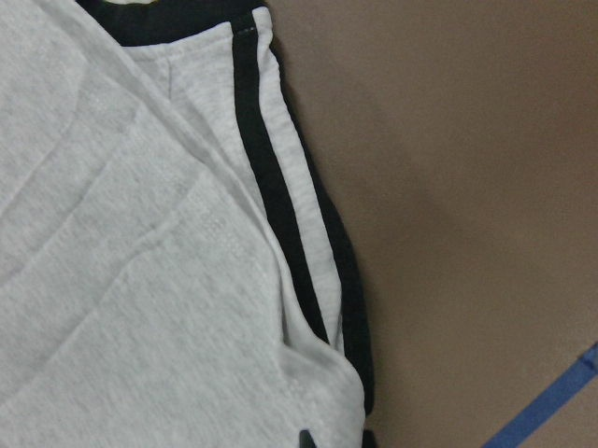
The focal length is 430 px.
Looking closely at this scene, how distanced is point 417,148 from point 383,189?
0.023 meters

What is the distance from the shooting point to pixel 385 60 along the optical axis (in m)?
0.193

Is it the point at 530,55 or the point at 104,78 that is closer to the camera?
the point at 530,55

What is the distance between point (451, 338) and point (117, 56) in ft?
0.670

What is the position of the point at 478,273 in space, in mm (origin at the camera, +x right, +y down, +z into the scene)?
(78, 22, 188)

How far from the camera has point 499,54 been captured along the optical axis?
187mm

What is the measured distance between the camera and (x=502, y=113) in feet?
0.613

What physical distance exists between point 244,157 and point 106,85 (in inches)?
3.07

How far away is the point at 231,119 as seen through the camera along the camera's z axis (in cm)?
20.3

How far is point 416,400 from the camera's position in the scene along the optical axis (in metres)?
0.191

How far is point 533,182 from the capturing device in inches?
7.30

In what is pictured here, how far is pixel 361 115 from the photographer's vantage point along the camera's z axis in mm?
194

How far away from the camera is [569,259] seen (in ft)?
0.602

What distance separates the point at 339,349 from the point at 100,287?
117 millimetres

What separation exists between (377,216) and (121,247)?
0.398ft

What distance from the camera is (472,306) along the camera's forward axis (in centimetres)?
18.8

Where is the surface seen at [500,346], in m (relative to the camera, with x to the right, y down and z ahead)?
(0.087, 0.054, 0.187)

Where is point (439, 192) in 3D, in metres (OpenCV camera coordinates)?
(0.061, -0.013, 0.190)

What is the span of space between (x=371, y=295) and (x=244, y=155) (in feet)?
0.284
